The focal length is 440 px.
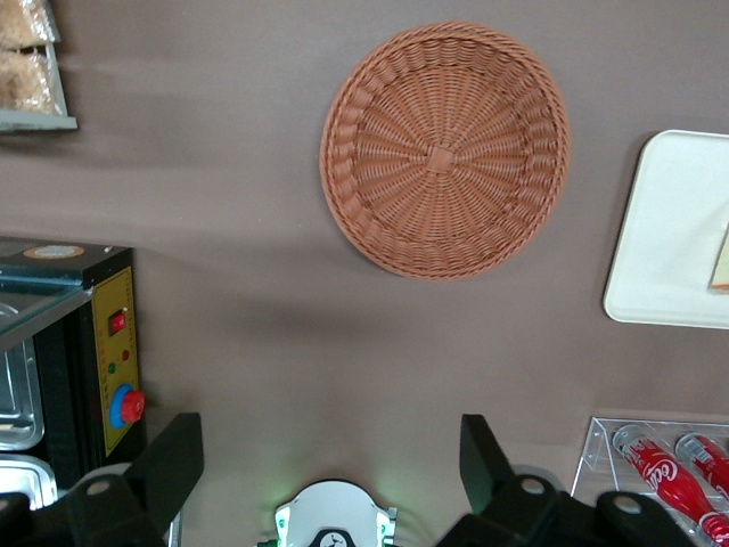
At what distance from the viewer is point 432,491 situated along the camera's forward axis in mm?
730

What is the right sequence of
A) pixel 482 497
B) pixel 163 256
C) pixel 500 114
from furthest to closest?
pixel 163 256 > pixel 500 114 > pixel 482 497

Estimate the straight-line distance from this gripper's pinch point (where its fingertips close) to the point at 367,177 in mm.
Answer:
439

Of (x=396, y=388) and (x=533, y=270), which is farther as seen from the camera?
(x=396, y=388)

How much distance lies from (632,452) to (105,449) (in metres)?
0.736

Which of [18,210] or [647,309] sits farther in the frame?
[647,309]

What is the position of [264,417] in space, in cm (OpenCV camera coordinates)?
(-15.8, 21.2, 67.7)

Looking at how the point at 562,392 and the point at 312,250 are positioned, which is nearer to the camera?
the point at 312,250

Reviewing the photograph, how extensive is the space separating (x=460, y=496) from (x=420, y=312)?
340 millimetres

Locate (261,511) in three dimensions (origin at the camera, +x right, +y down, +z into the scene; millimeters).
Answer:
(-176, 385, 730)

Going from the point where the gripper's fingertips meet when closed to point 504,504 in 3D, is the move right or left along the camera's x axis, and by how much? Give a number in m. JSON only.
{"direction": "right", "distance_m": 0.043}

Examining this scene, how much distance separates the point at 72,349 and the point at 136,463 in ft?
1.526

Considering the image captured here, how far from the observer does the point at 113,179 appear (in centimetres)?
56.4

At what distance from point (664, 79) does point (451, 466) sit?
24.64 inches

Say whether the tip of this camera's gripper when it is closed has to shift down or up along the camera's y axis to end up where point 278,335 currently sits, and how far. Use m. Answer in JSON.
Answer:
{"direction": "down", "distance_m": 0.029}

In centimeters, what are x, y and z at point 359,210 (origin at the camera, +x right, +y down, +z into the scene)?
(-1.1, -8.8, 56.5)

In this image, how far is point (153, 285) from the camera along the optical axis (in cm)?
60.8

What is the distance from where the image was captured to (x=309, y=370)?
0.656 m

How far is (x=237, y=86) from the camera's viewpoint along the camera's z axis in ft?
1.761

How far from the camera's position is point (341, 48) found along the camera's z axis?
1.733 feet

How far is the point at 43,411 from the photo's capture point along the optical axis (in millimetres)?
522

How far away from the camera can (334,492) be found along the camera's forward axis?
682mm

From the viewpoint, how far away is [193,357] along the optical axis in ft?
2.108

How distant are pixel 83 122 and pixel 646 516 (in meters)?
0.656

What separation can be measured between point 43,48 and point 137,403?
44.1 cm

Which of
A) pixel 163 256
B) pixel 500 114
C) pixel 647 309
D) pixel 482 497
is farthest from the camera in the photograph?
pixel 647 309

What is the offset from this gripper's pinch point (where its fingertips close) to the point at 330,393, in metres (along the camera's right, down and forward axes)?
(-0.043, 0.120, 0.505)
